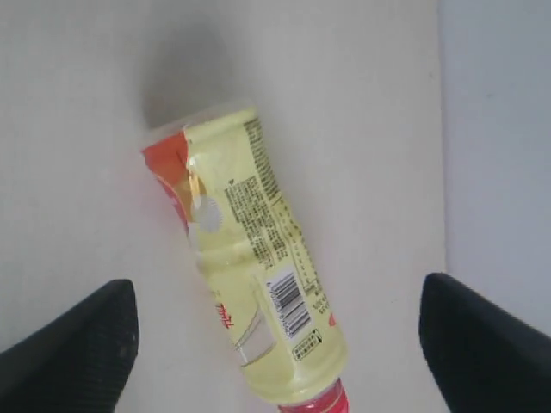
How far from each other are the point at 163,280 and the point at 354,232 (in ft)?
0.508

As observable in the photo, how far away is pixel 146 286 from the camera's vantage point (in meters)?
0.245

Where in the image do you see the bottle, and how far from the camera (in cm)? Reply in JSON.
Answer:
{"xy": [250, 258], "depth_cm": 21.4}

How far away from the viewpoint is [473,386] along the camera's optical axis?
93 millimetres

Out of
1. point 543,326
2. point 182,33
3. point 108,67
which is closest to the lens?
point 108,67

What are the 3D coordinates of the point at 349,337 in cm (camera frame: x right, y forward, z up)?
(5.8, 32.7, -11.3)

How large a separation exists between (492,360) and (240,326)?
156mm

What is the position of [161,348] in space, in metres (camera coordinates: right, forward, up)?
(-0.065, 0.248, -0.092)

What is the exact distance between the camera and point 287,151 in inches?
12.01

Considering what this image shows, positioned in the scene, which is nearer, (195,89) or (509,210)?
(195,89)

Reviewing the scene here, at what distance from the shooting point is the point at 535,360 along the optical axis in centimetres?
7.5

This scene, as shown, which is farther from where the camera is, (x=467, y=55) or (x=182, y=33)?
(x=467, y=55)

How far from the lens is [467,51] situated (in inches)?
14.36

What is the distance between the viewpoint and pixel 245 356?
0.230 metres

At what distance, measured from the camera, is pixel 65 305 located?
8.77 inches

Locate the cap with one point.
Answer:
(314,403)

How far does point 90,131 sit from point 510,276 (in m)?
0.317

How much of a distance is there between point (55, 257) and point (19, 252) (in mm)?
16

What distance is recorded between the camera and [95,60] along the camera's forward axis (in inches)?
9.48
